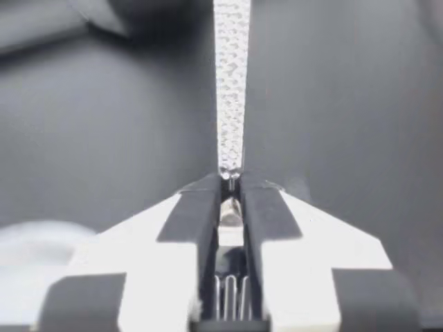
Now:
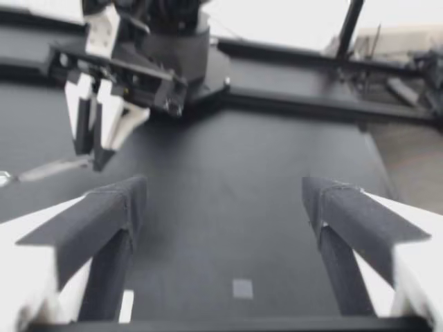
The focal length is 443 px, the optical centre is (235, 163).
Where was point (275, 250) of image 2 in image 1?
[325, 145]
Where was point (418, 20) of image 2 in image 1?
out of view
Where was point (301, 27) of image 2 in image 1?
out of view
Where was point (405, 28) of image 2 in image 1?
out of view
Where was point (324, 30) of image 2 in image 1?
out of view
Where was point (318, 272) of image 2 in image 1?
[376, 154]
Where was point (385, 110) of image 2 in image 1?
out of view
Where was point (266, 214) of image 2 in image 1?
[305, 112]
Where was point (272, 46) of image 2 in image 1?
out of view
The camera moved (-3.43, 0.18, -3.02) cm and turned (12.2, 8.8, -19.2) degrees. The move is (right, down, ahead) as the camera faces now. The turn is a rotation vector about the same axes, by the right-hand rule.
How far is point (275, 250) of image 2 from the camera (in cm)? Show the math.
Match in image 1: (325, 145)
Lens distortion: small
Corrected for the turn = (325, 145) rotated by (-12.2, -8.8, 19.2) degrees = (243, 258)
Parallax in x = 243 - 275 = -32 px
Pixels from centre = 243 - 235 = 8 px
Depth = (focal length * move right - pixels from centre * move ahead) / parallax = (443 * (-3.43) - 8 * (-3.02)) / (-32) = (-1519.49 - (-24.16)) / (-32) = -1495.33 / (-32) = 46.7 cm
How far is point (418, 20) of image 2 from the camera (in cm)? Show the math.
Match in image 1: out of view, so can't triangulate
Depth by eye ~ 108.0 cm
